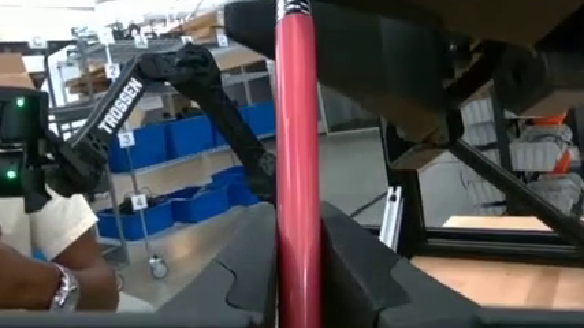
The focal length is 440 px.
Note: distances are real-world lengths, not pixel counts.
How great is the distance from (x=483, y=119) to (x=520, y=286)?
6.794 ft

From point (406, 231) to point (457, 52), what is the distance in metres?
0.540

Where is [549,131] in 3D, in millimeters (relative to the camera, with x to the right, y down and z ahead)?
(1371, -176, 2524)

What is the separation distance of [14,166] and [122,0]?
381.8 cm

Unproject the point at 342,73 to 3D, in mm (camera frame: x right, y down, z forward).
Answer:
(16, -30, 147)

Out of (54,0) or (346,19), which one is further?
(54,0)

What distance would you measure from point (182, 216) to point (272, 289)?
3262 mm

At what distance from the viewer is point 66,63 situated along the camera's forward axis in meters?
3.178

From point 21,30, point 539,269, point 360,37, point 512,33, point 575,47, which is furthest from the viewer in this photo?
point 21,30

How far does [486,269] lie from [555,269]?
0.244ft

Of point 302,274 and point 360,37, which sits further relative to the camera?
point 360,37

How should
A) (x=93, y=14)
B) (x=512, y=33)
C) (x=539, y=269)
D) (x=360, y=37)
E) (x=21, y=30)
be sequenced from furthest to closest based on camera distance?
(x=93, y=14) → (x=21, y=30) → (x=539, y=269) → (x=360, y=37) → (x=512, y=33)

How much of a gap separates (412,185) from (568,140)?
89.78 inches

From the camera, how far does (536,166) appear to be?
8.145 feet

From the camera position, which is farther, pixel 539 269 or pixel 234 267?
pixel 539 269

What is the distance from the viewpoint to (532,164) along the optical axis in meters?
2.480

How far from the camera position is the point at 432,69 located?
158 millimetres

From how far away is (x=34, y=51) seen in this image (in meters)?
3.190

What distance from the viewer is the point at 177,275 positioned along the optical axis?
3020 mm

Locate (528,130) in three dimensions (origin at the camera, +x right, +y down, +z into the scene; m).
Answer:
(1.277, -0.186, 2.547)

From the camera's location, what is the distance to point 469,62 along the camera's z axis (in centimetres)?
15.9

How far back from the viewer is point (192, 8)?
3848mm

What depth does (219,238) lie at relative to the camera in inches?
140.68
